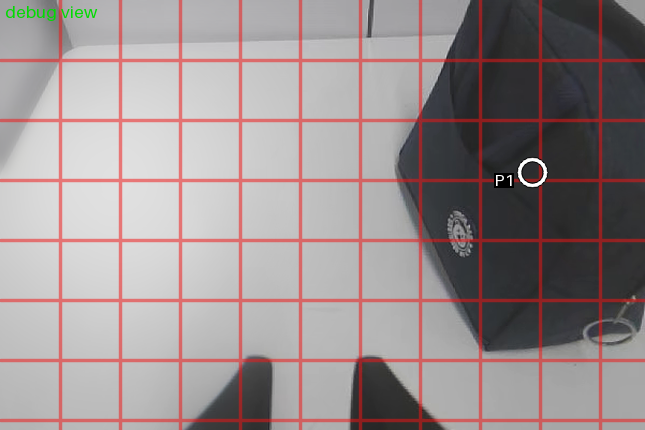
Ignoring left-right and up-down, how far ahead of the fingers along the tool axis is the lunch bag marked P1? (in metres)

0.206 metres ahead.

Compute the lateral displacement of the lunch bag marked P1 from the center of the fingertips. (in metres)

Roughly 0.131 metres to the right for the lunch bag marked P1.

